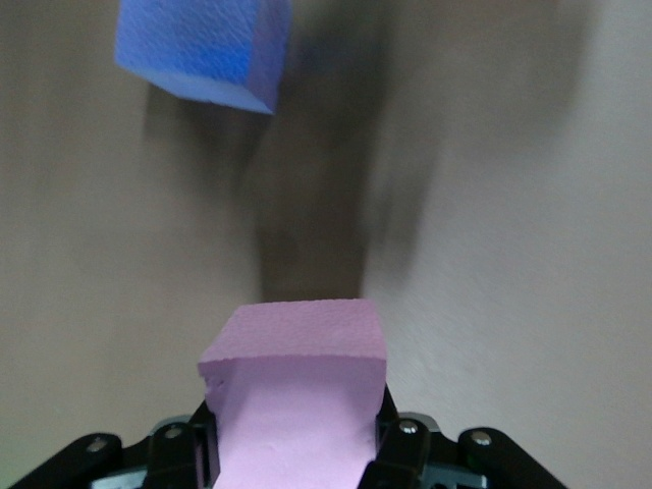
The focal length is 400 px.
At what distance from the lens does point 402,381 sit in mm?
229

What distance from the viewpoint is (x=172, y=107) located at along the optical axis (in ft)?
0.735

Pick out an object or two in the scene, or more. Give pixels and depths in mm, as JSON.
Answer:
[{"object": "pink block", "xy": [295, 393], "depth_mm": 128}]

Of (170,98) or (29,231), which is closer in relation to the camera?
(170,98)

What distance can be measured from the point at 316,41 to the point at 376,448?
0.198m

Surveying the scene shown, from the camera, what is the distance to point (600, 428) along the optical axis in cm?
21.9

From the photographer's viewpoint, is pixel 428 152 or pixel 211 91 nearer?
pixel 211 91

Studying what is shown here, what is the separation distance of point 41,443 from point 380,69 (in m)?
0.318

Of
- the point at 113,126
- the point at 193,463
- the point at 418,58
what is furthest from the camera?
the point at 113,126

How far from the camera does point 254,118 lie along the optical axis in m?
0.219

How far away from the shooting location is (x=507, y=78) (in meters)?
0.204

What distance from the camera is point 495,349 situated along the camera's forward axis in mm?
221

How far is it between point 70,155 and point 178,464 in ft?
0.698

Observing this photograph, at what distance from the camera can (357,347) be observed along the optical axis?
130 millimetres

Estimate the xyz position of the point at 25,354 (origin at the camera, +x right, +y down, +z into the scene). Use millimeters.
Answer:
(-197, 70, 255)

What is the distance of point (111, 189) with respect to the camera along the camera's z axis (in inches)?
9.25

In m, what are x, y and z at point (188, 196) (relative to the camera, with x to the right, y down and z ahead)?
(-0.082, -0.029, 0.230)

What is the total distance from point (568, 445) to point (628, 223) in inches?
5.05
